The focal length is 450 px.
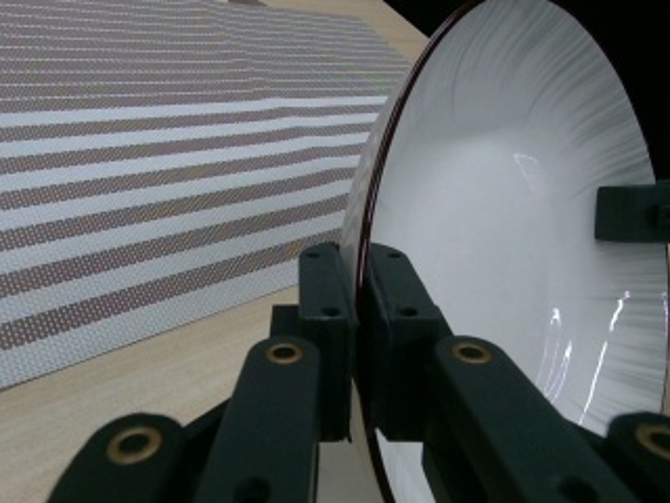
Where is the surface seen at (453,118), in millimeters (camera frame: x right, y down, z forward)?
(41, -46, 158)

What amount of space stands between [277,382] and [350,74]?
406 mm

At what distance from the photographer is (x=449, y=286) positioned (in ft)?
0.550

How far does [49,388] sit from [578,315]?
20.9 centimetres

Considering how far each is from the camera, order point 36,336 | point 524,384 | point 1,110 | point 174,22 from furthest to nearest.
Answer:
point 174,22 > point 1,110 > point 36,336 > point 524,384

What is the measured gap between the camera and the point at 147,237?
213 millimetres

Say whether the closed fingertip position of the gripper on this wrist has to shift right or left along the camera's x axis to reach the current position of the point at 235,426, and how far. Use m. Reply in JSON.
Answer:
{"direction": "left", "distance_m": 0.017}

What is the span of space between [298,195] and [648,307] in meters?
0.183

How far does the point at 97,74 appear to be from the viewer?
0.909 ft

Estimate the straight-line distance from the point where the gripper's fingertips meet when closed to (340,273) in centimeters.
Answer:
1.7

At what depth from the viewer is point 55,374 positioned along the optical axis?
0.522ft

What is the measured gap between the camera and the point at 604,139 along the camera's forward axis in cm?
18.8

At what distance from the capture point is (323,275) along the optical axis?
9.3cm

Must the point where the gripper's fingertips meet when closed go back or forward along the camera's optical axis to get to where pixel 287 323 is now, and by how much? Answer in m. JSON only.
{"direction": "back", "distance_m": 0.026}

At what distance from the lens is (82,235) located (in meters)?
0.199

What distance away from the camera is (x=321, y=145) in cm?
32.3

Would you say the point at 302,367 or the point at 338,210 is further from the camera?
the point at 338,210

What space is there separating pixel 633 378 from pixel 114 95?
1.005ft

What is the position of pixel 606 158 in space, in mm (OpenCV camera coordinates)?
(111, -38, 191)

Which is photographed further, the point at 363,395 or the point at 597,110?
the point at 597,110

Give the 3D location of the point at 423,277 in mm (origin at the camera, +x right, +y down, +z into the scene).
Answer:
(31, 9, 162)

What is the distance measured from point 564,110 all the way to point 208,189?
176 millimetres

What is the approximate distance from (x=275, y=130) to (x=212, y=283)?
143 mm

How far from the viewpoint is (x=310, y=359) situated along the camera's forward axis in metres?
0.070

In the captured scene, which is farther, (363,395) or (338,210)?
(338,210)

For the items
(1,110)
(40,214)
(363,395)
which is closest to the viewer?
(363,395)

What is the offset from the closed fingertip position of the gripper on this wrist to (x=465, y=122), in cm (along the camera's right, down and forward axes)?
(4.2, -5.2, 5.1)
